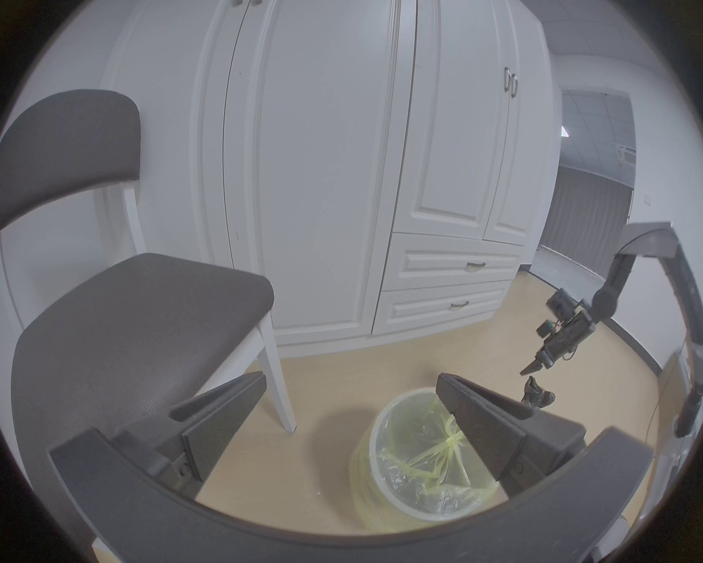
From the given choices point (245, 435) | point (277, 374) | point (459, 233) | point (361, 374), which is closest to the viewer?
point (277, 374)

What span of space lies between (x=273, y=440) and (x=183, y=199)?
60.9cm

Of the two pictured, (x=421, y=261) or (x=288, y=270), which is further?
(x=421, y=261)

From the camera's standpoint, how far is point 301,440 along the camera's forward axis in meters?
0.39

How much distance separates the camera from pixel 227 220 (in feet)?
1.18

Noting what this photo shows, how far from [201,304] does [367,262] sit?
41.1cm

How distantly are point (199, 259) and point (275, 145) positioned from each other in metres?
0.31

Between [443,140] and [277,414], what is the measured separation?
86.8 centimetres

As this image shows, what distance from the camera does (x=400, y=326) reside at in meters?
0.69

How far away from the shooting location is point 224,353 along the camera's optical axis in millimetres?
138

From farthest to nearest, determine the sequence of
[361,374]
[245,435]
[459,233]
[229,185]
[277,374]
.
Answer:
[361,374]
[459,233]
[245,435]
[229,185]
[277,374]

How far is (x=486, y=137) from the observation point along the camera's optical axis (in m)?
0.41

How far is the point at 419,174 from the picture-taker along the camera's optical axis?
0.43 metres

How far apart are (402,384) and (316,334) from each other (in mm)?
332

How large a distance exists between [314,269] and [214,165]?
0.33m

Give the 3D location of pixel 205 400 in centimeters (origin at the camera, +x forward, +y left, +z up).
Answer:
(5.4, 5.6, -4.6)

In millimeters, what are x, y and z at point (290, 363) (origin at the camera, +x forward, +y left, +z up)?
(612, 210, -281)

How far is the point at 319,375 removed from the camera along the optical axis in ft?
1.92

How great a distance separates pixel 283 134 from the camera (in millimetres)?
308

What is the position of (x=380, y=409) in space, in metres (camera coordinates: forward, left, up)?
(0.494, -0.090, -0.378)

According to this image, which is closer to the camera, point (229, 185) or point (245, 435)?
point (229, 185)

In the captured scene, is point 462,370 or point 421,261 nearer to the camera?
point 421,261

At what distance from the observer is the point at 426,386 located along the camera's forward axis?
0.59 m
